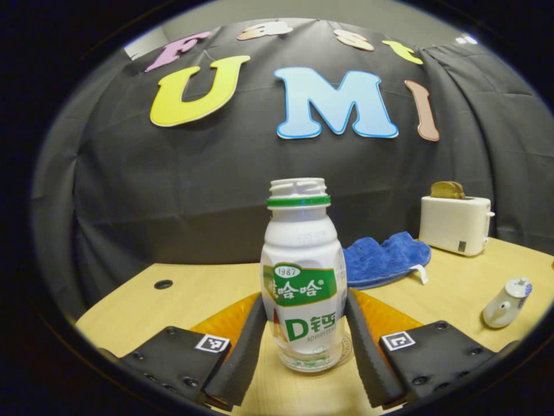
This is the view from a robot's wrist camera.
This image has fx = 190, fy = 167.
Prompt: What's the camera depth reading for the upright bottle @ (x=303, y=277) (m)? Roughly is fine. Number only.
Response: 0.09

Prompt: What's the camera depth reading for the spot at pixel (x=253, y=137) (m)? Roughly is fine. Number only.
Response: 0.47

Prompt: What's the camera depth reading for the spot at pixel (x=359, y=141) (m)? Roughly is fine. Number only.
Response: 0.46

